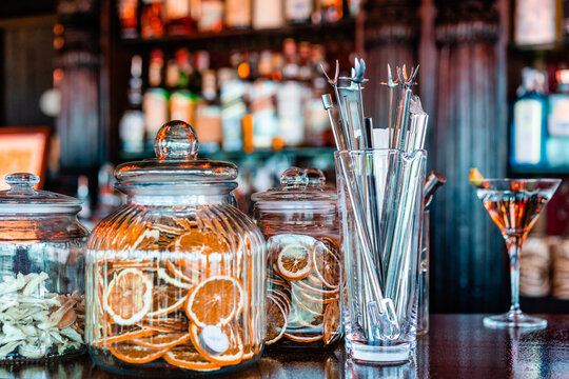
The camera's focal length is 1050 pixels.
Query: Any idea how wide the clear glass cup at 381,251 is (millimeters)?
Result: Best guess: 74 millimeters.
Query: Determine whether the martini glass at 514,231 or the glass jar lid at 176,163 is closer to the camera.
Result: Should be the glass jar lid.
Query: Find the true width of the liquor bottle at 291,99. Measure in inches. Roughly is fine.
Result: Just about 3 inches.
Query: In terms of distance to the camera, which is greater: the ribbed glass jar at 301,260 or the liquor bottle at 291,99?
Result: Probably the liquor bottle.
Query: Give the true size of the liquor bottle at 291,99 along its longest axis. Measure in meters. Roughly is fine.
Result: 0.29 meters.
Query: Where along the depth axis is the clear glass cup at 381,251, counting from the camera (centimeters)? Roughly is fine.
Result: The camera is 102 centimeters from the clear glass cup at 381,251.
